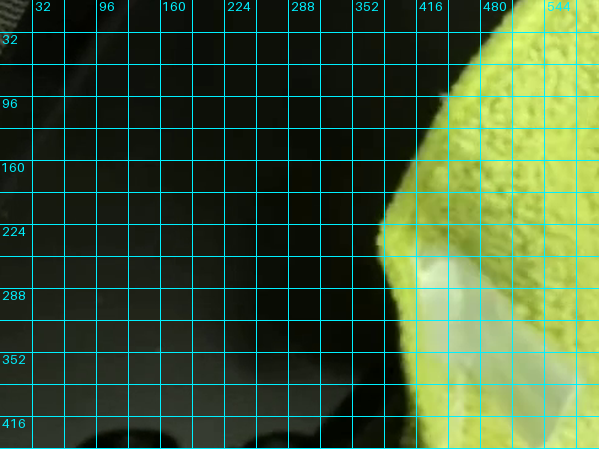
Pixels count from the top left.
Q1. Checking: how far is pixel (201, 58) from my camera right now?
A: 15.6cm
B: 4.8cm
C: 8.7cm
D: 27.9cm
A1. A

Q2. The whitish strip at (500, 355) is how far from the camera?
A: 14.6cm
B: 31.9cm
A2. A

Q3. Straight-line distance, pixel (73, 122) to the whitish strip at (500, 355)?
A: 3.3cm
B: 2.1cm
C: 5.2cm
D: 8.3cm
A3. D

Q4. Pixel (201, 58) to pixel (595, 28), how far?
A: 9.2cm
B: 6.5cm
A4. B

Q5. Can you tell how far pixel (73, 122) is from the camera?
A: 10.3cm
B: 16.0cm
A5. B

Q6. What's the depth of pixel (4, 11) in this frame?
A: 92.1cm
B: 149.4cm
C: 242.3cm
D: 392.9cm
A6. A

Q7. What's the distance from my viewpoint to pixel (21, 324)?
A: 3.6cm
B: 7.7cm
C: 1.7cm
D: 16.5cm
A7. D

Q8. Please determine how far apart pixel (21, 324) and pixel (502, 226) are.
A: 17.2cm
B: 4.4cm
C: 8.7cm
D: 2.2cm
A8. C

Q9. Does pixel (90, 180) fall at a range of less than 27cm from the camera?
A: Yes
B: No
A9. A

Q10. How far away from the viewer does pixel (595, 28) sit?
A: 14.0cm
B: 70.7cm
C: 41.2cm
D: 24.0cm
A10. A

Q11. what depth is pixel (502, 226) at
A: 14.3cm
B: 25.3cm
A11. A

